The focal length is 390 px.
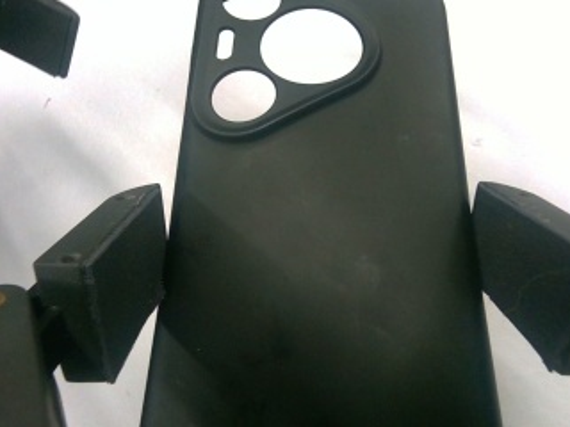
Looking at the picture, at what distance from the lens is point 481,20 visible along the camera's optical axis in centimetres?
20.2

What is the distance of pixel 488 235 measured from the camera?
0.090 m

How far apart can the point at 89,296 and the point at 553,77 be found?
0.205 metres

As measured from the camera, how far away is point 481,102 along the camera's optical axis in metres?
0.178

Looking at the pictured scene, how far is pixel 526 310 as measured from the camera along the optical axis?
0.079m

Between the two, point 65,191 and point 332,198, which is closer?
point 332,198

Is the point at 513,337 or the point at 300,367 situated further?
the point at 513,337

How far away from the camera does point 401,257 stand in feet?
0.299

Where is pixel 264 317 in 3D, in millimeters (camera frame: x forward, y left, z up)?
(89, 5, -24)

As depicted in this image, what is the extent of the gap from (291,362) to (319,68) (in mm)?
164

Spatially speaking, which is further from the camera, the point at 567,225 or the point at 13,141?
the point at 13,141

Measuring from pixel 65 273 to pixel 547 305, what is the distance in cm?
8.7

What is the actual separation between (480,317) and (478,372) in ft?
0.040

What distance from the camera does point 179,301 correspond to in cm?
9.3

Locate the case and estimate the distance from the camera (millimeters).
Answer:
[314, 294], 90 millimeters

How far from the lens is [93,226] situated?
77 millimetres

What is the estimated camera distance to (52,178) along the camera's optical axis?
234mm

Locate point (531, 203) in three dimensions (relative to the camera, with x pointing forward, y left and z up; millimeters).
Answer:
(82, -53, 2)
